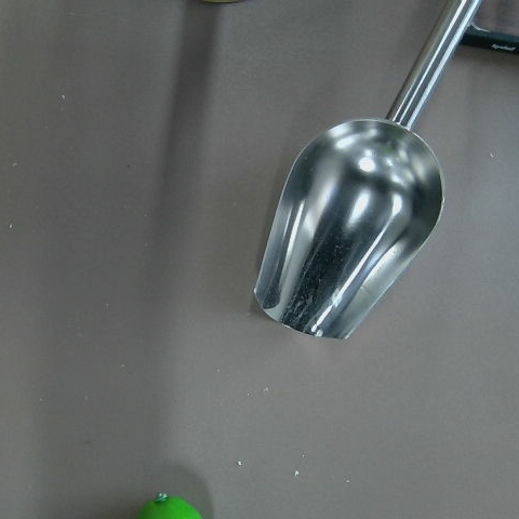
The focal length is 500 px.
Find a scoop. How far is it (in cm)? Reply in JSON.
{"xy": [351, 241], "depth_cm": 32.5}
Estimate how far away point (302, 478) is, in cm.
35.1
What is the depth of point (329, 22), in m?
0.344
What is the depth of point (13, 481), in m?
0.348
